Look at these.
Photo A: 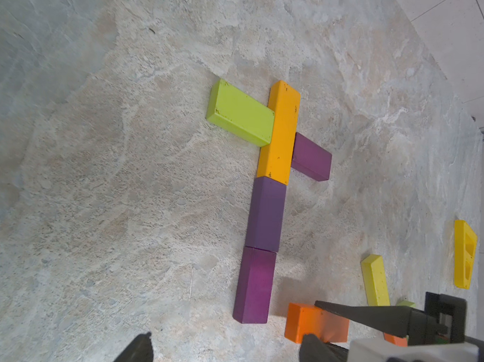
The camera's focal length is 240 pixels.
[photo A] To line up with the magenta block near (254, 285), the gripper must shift right.
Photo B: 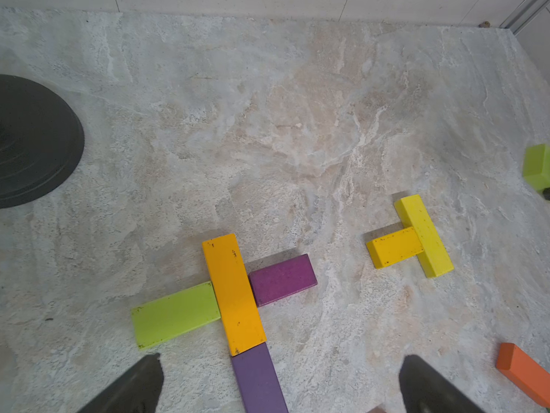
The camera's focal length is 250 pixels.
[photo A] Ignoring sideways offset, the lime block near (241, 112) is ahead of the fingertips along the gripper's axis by 14.8 cm.
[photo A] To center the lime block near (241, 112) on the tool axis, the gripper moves 1.1 cm right and 6.4 cm up.
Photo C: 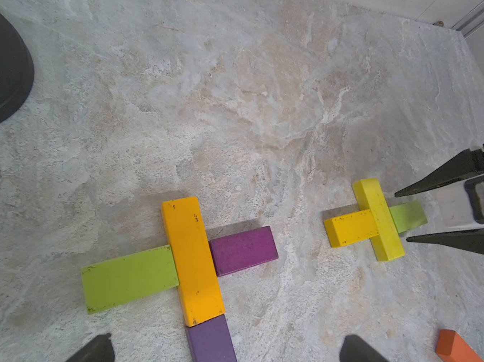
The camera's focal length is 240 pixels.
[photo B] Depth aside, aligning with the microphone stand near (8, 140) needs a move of 21.7 cm left and 5.2 cm up.
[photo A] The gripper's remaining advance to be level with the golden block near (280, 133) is 16.5 cm.
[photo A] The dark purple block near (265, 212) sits 12.8 cm from the gripper's fingertips.
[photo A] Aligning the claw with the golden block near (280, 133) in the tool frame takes 4.9 cm right and 4.4 cm up.
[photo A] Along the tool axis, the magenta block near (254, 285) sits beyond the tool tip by 9.0 cm.
